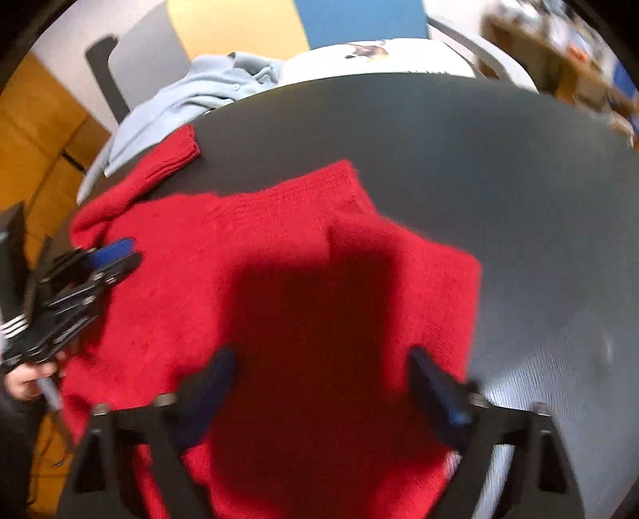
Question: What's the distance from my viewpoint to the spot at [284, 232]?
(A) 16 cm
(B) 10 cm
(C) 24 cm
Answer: (A) 16 cm

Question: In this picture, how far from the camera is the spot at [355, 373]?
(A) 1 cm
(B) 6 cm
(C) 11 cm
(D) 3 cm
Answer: (C) 11 cm

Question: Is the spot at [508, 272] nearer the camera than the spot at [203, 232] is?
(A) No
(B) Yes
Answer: (B) Yes

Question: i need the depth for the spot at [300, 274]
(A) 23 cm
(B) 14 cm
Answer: (B) 14 cm

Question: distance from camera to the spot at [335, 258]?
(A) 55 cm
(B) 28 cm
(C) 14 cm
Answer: (C) 14 cm

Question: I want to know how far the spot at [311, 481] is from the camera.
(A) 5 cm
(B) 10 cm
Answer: (B) 10 cm

